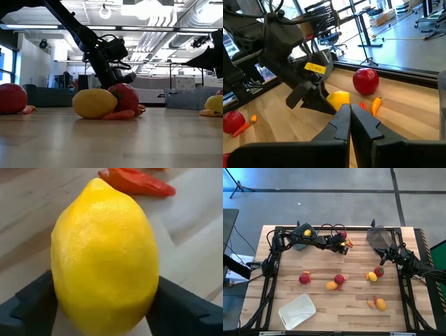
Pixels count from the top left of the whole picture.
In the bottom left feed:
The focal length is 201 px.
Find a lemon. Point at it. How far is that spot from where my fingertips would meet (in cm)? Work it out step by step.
Where the fingertips would meet: at (100, 280), depth ≈ 11.0 cm
Lemon: at (104, 258), depth ≈ 7.5 cm
Ahead = object depth - fingertip depth = 7.5 - 11.0 = -3.5 cm
Right of the fingertips ≈ -0.2 cm
Down from the fingertips ≈ -1.4 cm
Straight-line distance = sqrt(ahead^2 + right^2 + down^2) = sqrt((-3.5)^2 + (-0.2)^2 + (-1.4)^2) = 3.8 cm
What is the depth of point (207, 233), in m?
0.146
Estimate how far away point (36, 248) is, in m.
0.109
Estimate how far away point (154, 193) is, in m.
0.133
